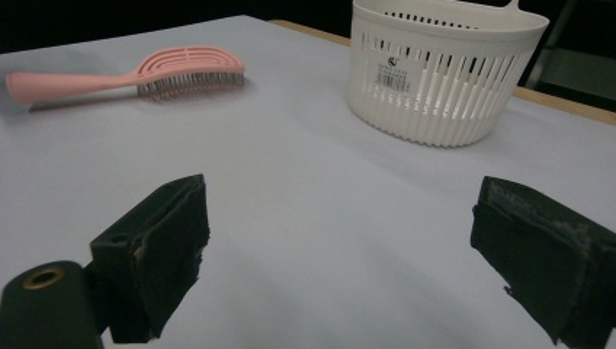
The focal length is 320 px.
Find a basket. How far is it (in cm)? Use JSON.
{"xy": [442, 69], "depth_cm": 23.6}
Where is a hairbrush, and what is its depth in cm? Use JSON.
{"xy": [127, 79], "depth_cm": 32.8}
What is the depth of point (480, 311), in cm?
16.3
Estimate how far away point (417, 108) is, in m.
0.263
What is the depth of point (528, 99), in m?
0.382
